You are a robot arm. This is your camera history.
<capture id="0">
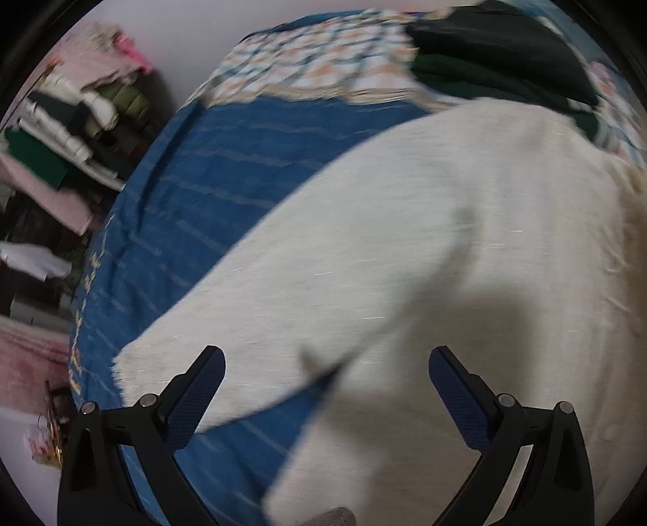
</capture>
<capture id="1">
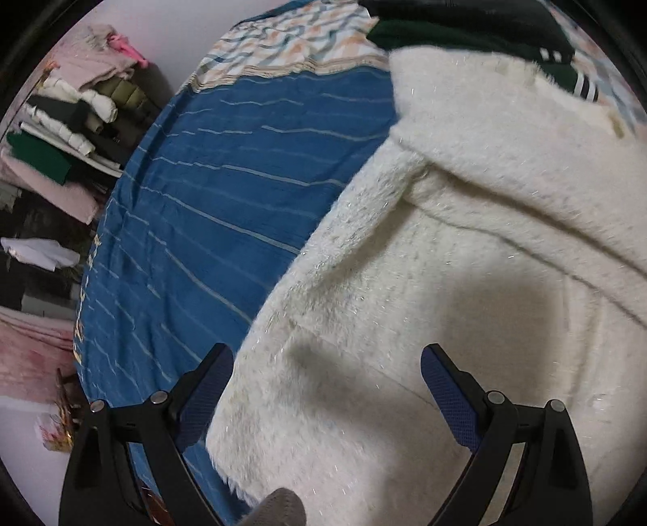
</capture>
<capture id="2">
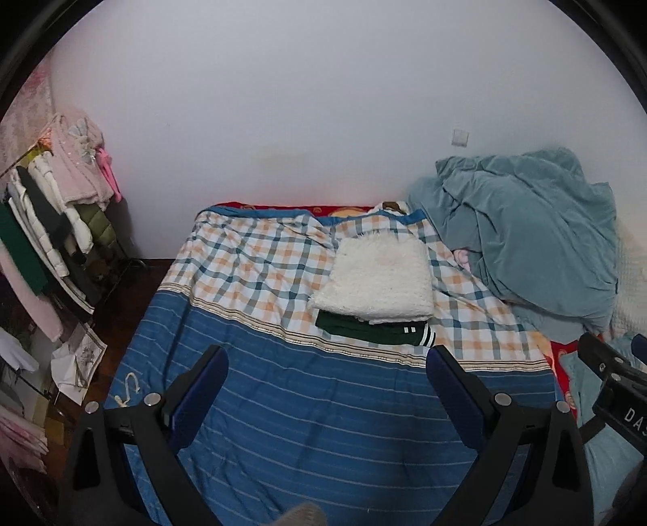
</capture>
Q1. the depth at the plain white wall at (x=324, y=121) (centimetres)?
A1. About 89 cm

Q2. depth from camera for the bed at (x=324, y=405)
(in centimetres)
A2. About 55 cm

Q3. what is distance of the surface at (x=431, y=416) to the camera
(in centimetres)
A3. About 52 cm

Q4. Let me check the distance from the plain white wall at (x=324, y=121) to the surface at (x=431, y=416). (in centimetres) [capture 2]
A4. About 112 cm

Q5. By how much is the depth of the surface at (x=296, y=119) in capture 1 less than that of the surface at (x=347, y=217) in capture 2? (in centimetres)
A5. 81 cm

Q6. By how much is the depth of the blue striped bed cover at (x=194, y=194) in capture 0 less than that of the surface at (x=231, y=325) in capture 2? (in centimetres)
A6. 39 cm

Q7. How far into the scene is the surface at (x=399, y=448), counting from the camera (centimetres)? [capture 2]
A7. About 47 cm

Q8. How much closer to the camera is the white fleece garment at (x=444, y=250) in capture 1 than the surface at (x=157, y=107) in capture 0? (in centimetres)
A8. 94 cm

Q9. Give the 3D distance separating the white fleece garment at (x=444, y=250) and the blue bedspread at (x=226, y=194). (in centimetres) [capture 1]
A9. About 23 cm

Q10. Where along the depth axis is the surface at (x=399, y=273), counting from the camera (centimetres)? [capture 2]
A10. About 71 cm

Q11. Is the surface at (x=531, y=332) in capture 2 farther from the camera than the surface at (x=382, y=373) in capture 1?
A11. Yes

